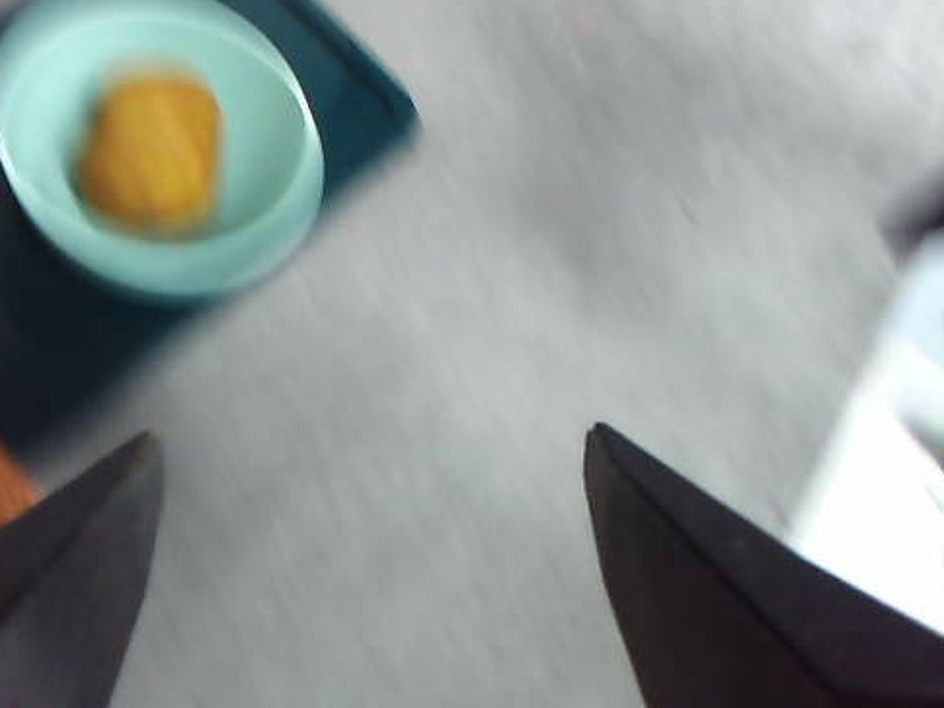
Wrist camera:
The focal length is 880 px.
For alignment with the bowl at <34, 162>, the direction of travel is left.
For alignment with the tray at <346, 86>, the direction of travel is left.
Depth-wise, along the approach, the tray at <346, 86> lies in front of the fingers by 34.9 centimetres.
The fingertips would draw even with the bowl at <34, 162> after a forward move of 23.1 centimetres.
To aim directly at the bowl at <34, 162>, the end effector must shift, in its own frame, down.
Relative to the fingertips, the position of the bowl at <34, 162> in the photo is higher.
